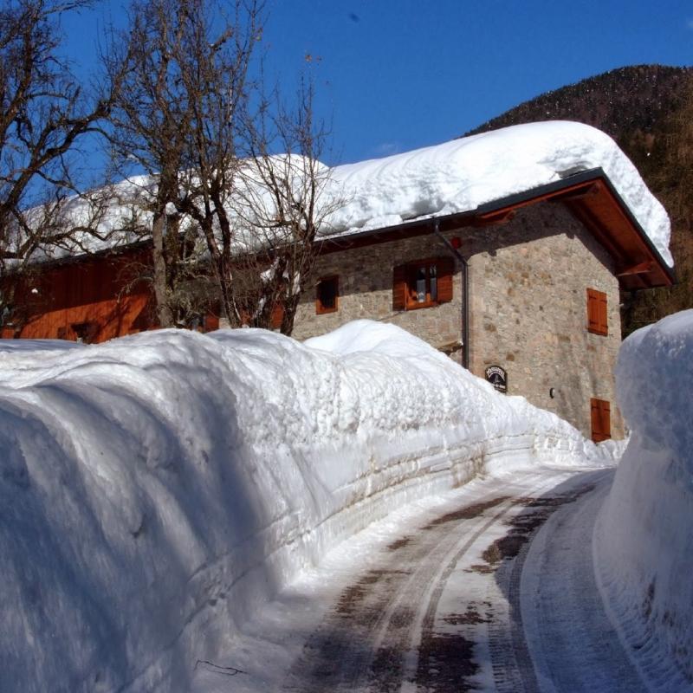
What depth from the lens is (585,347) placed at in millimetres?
22344

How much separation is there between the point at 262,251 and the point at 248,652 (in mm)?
11047

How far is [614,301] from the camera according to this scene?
78.9 ft

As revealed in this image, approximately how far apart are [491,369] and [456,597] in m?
13.6

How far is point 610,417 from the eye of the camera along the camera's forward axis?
75.0 feet

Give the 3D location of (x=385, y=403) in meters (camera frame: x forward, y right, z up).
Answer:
(9.97, 0.45, -0.66)

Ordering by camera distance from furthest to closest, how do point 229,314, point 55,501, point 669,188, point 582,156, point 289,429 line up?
1. point 669,188
2. point 582,156
3. point 229,314
4. point 289,429
5. point 55,501

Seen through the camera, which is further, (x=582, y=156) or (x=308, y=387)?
(x=582, y=156)

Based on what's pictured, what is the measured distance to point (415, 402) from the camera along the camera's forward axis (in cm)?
1109

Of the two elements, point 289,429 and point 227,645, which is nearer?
point 227,645

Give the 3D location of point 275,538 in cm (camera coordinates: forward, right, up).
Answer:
(597, -50, -135)

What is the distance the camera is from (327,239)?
63.8 ft

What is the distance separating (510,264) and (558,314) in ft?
7.14

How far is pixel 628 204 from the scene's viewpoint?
23.3 m

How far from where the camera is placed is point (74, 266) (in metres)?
25.1

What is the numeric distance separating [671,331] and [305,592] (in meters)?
3.06

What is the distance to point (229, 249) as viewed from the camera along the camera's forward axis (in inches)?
561

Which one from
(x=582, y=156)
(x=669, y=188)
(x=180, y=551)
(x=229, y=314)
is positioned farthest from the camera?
(x=669, y=188)

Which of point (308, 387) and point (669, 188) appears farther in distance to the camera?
point (669, 188)

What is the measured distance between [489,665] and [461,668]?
0.16m

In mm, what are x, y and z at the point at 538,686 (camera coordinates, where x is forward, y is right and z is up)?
(4164, 939, -1664)

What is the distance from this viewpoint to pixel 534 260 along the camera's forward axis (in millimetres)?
21062

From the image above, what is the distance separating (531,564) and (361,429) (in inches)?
108
